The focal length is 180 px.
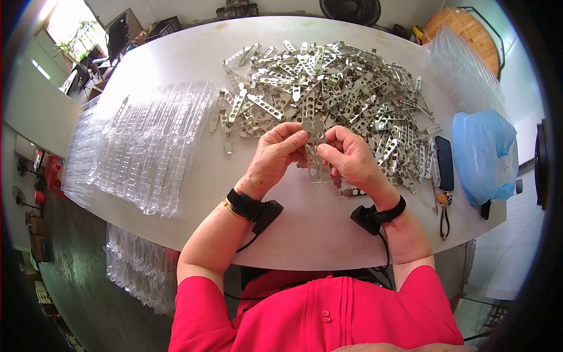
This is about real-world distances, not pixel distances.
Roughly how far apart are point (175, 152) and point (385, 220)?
46.2cm

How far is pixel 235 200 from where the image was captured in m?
0.306

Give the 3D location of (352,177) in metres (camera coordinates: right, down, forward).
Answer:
(0.123, 0.020, 0.264)

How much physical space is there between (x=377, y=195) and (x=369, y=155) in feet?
0.225

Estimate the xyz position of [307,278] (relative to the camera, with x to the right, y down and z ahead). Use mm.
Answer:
(80, 275, 369)

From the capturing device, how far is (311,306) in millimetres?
206

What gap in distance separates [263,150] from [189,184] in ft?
0.680

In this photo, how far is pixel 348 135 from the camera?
0.281 meters

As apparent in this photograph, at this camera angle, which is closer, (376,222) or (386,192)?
(386,192)

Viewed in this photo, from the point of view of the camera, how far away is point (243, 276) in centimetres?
45.7

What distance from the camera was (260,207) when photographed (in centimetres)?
32.1

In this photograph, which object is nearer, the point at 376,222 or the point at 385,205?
the point at 385,205

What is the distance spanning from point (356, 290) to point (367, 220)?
14.1cm

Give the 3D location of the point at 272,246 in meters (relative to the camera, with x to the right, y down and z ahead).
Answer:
(-0.004, 0.170, 0.350)

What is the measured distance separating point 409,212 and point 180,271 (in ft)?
1.458

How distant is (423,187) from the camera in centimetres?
34.8

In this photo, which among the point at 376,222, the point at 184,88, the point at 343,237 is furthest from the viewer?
the point at 184,88

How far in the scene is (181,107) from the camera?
0.412m

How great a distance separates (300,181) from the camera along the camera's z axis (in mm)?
380

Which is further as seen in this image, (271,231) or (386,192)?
(271,231)

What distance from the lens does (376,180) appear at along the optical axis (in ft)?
0.831

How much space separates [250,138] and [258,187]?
0.488 feet

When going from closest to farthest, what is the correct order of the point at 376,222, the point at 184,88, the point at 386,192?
the point at 386,192, the point at 376,222, the point at 184,88
